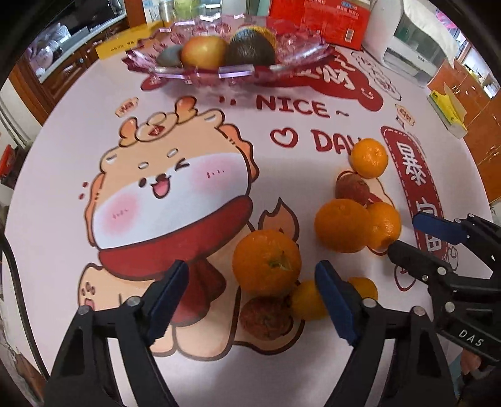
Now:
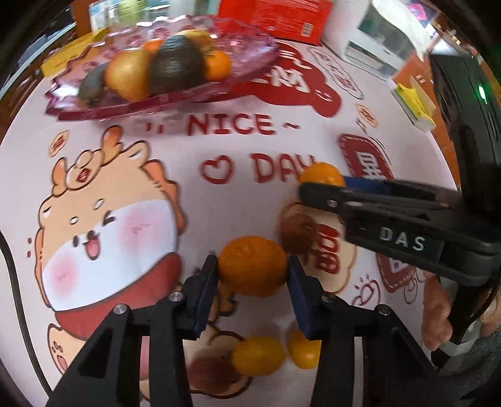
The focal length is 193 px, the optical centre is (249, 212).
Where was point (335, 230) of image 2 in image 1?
[380, 199]
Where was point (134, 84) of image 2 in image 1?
[211, 61]
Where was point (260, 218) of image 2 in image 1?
[321, 178]
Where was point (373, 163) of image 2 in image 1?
[411, 153]
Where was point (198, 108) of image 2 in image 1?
[265, 91]
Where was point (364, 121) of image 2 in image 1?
[402, 118]
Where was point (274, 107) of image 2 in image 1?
[327, 97]
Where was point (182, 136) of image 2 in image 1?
[253, 109]
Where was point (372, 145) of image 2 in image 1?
[409, 139]
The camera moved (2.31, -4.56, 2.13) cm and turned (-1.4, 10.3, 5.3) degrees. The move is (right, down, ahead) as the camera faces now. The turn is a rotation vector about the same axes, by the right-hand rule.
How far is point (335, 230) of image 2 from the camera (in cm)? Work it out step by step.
Match in image 1: (380, 199)
Lens distortion: too large to triangulate
Depth by eye ≈ 16.9 cm
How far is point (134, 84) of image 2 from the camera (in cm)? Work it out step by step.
Match in image 1: (211, 61)
Lens distortion: too large to triangulate
Depth by eye ≈ 12.9 cm
